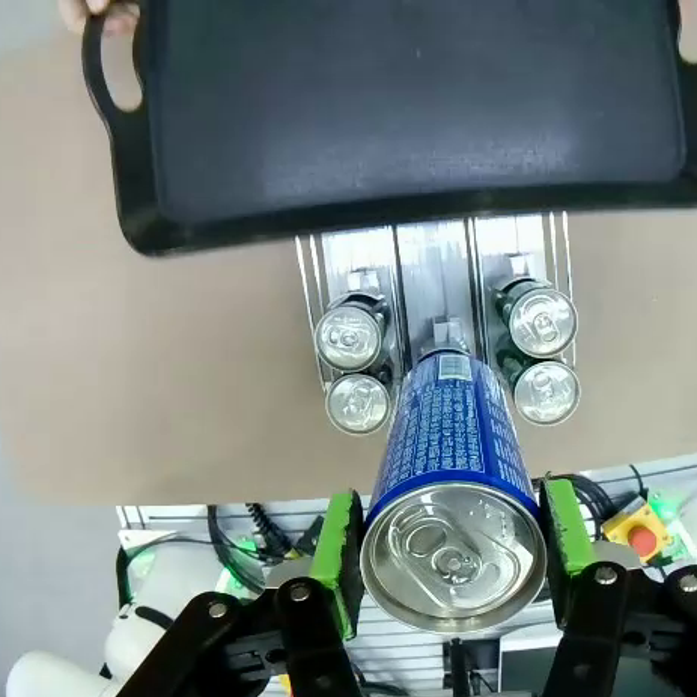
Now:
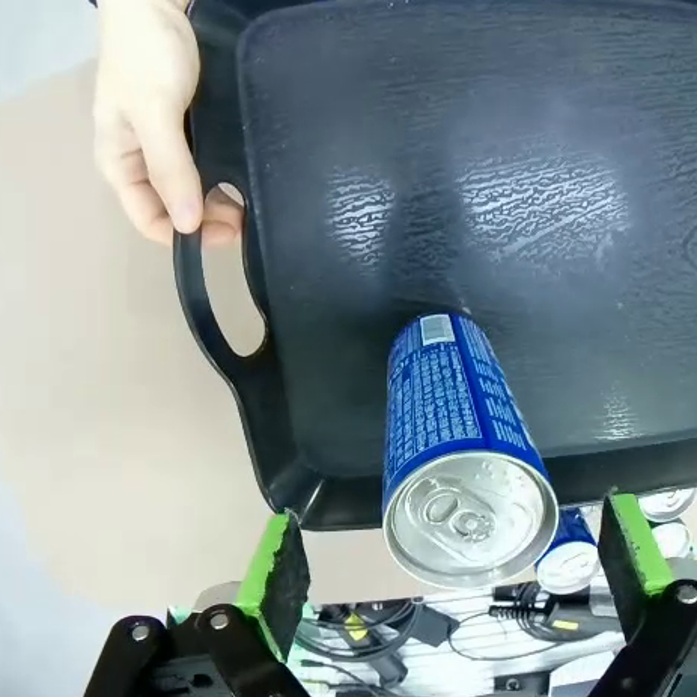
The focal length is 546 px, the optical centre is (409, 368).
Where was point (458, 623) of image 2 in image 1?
hidden
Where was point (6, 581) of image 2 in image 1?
out of view
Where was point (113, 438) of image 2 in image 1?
[74, 327]
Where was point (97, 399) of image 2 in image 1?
[64, 290]
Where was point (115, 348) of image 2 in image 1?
[84, 242]
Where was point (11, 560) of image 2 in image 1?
[1, 542]
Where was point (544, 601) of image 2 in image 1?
hidden
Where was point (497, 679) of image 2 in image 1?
[447, 644]
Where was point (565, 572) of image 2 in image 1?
hidden
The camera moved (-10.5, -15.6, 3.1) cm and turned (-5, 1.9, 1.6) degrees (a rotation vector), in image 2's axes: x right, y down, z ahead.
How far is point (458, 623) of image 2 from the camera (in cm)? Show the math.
Match in image 1: hidden, so can't triangulate
Estimated depth ≈ 77.2 cm
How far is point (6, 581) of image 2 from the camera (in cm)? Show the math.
Match in image 1: out of view, so can't triangulate
Estimated depth ≈ 165.9 cm
